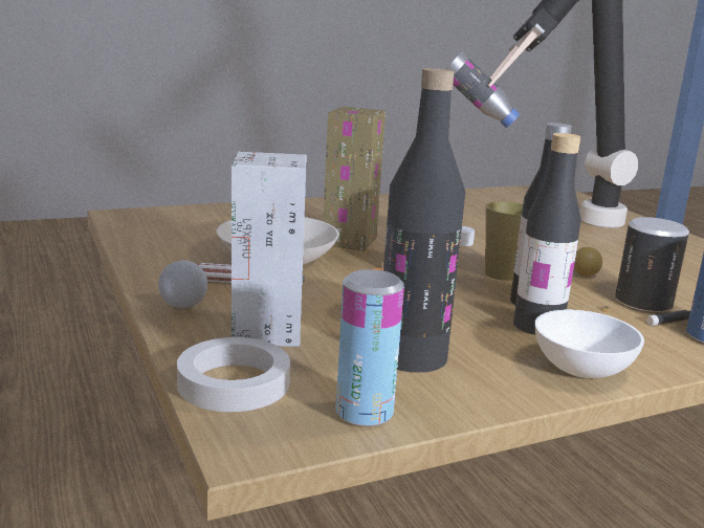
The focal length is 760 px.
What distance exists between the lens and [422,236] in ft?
2.40

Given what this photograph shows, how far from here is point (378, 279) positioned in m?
0.65

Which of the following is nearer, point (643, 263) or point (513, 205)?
point (643, 263)

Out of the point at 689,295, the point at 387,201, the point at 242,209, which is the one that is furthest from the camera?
the point at 387,201

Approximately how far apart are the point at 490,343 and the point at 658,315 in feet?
0.77

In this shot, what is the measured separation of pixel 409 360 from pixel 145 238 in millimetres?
536

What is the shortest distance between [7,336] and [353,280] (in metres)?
2.28

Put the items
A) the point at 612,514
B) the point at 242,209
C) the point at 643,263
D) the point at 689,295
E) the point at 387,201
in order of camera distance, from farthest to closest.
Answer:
1. the point at 612,514
2. the point at 387,201
3. the point at 689,295
4. the point at 643,263
5. the point at 242,209

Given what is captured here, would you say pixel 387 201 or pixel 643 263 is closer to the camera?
pixel 643 263

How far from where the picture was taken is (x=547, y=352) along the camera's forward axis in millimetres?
782

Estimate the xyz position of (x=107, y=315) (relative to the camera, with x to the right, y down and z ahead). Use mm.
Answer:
(-895, 190, 2791)

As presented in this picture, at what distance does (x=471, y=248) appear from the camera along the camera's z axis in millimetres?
1181

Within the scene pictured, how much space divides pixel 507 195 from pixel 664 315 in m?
0.63

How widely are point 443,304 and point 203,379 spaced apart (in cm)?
24.7

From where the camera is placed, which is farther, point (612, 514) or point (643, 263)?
point (612, 514)

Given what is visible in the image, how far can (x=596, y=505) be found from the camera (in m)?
1.88

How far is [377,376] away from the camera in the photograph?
0.66 metres

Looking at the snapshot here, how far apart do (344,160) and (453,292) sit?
15.56 inches

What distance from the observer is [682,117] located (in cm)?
260.3

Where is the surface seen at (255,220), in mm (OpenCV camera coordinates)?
(-98, -44, 771)

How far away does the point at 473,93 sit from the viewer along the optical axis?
1.17 meters

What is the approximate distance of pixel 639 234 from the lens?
3.104 ft

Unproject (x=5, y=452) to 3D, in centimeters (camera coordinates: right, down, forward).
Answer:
(-89.1, 48.4, 196.8)
